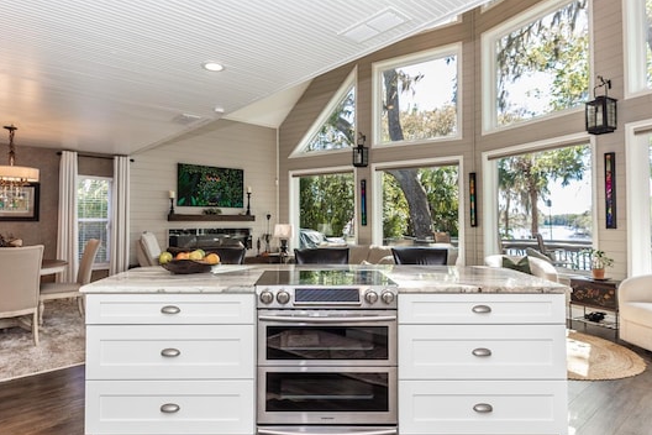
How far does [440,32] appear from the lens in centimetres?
675

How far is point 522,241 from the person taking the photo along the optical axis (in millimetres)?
5937

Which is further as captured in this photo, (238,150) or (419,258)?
(238,150)

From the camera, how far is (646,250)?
4.56 metres

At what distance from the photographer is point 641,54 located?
4580mm

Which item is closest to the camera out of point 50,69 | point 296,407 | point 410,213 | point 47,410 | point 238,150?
point 296,407

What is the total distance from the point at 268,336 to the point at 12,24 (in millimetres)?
2419

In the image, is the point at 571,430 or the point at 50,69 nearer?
the point at 571,430

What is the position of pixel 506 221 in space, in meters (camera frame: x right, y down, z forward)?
(2.74, 0.06, 6.14)

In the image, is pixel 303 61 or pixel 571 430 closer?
pixel 571 430

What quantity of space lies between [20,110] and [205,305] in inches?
149

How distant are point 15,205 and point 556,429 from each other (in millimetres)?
7587

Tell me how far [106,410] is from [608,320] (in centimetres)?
523

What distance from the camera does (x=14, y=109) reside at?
14.2 feet

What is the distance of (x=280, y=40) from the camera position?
2.78 meters

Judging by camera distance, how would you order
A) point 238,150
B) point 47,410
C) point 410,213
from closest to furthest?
point 47,410, point 410,213, point 238,150

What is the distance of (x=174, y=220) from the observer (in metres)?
7.63

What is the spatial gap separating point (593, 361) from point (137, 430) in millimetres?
3641

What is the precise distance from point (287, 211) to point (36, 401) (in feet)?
21.3

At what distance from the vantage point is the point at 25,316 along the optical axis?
15.9ft

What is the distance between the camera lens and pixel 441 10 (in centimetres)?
244

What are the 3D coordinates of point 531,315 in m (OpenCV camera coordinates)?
(1.11, 0.53, 2.19)

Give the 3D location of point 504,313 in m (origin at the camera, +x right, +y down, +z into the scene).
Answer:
(0.96, 0.52, 2.19)
